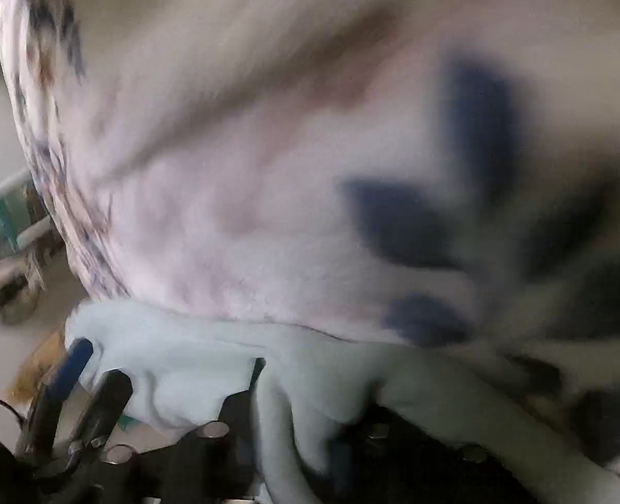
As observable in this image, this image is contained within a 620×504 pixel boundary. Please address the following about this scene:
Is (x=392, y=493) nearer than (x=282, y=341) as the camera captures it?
Yes

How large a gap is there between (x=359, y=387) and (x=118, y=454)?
7.4 cm

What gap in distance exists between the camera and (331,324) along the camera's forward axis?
4.01 inches

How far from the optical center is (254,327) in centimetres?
12.3

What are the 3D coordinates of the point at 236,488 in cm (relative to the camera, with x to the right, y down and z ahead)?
(-2.0, 6.4, 6.8)

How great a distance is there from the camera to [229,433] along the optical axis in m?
0.079

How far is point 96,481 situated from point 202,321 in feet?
0.325

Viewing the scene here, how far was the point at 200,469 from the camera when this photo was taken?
2.33 inches

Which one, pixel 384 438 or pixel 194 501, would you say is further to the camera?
pixel 384 438

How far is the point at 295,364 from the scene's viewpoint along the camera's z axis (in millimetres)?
98

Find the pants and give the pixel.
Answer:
(194, 364)

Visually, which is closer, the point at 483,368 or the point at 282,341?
the point at 483,368

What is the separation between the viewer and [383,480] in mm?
61

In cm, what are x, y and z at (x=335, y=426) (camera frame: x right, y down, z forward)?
(0.8, 4.9, 8.1)

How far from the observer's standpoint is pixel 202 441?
7.2cm

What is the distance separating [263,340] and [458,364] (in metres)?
0.070

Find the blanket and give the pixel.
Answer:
(297, 168)

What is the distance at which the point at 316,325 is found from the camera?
106mm
